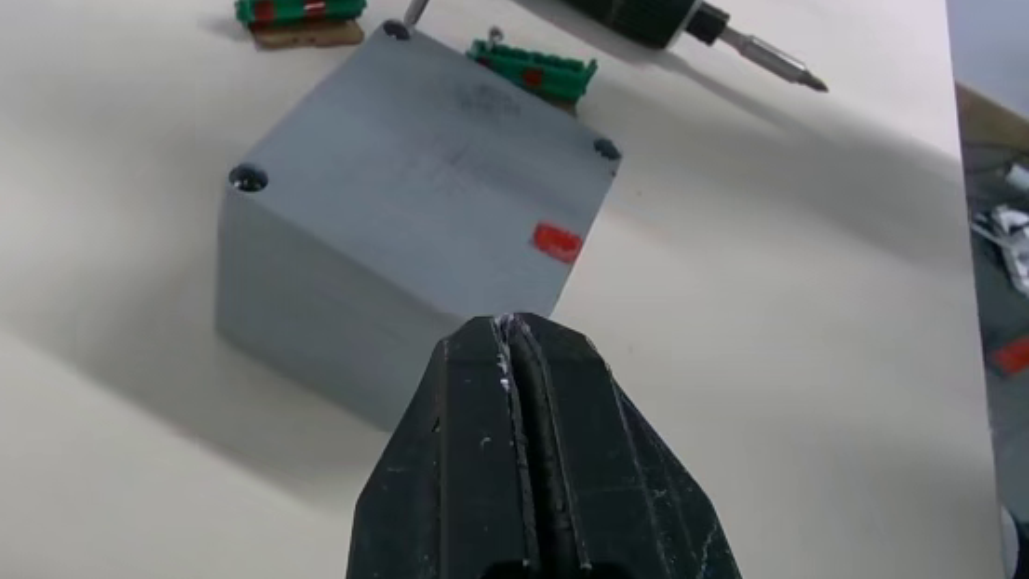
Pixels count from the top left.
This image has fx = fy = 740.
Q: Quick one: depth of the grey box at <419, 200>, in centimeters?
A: Close to 15.7 centimeters.
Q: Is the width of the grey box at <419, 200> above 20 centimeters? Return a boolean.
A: False
